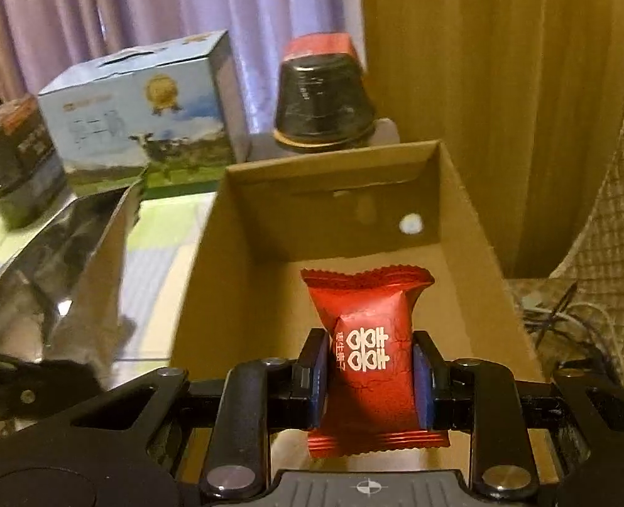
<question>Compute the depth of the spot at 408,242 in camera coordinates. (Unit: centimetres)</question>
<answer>About 50.4 cm.</answer>
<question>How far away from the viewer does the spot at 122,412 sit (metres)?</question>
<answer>About 0.081 m.</answer>
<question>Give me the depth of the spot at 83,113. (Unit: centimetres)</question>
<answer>About 58.1 cm.</answer>
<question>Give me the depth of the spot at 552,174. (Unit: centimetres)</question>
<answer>About 83.3 cm.</answer>
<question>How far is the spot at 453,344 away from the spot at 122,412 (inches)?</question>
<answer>About 14.6 in.</answer>
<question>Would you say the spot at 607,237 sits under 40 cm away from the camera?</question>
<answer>Nope.</answer>
